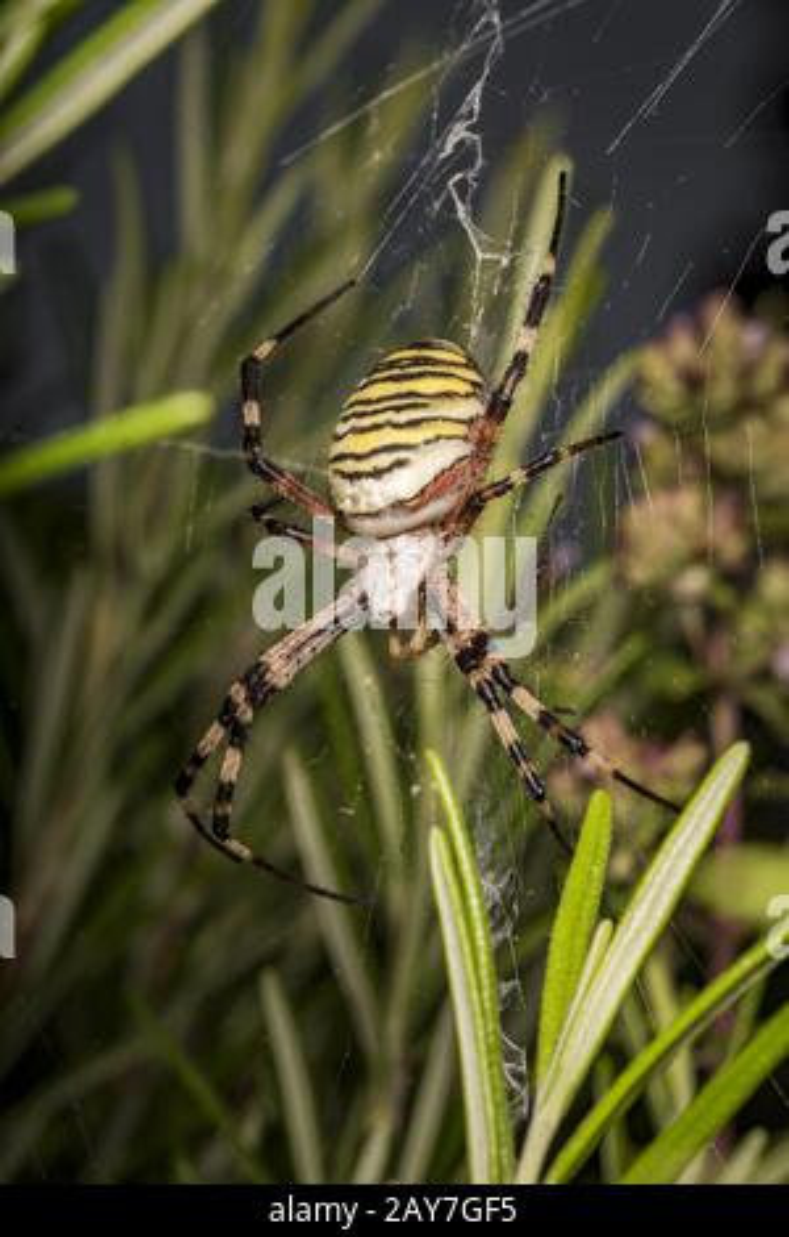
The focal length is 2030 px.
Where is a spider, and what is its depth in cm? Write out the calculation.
Pixel: (398, 514)
Edge pixels: (303, 883), (561, 172)
Size in pixels = √((561 - 303)² + (883 - 172)²) = 756 px
Physical size ≈ 5.0 cm
Distance = focal length × physical size / size in pixels = 2030 × 5.0 / 756 = 13.4 cm
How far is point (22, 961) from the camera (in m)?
0.14
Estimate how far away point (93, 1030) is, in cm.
14.2
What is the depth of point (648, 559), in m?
0.11
